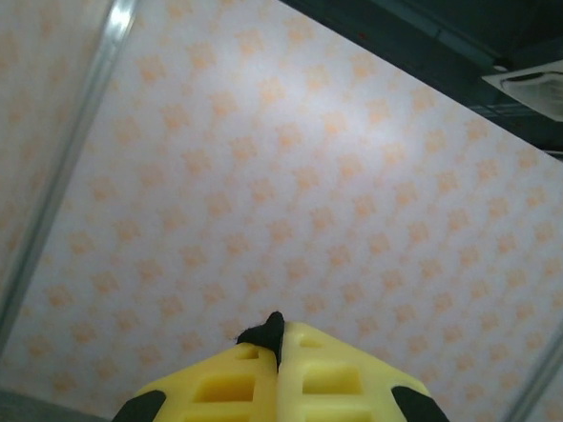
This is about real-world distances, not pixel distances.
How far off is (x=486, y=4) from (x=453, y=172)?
3.255 metres

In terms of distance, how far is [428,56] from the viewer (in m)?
3.428

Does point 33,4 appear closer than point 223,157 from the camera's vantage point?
Yes

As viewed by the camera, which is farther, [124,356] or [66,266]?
[124,356]

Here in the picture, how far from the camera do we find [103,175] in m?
0.705

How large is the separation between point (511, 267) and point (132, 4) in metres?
0.967

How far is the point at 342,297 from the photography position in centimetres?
84.5

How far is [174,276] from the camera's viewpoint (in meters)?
0.776

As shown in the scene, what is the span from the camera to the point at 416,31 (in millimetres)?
3343

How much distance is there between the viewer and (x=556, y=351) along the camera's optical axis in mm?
935

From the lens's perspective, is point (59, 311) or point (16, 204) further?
point (59, 311)

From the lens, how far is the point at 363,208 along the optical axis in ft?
2.636

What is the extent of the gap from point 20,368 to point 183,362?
33.5cm

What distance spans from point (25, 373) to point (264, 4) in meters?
0.889

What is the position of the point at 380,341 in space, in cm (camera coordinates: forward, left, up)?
(88.6, -23.2, -30.7)

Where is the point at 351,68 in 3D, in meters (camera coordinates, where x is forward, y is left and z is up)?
(0.728, -0.136, 0.279)

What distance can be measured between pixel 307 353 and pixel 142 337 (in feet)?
2.698

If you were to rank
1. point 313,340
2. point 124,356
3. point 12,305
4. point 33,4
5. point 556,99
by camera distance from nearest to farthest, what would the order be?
point 313,340 < point 33,4 < point 12,305 < point 124,356 < point 556,99

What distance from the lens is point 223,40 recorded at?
67.9 cm

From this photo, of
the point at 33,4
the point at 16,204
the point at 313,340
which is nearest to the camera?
the point at 313,340

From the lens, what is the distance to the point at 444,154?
2.624 ft

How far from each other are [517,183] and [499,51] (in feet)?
10.424

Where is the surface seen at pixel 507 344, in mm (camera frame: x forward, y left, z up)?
(941, -561, -333)
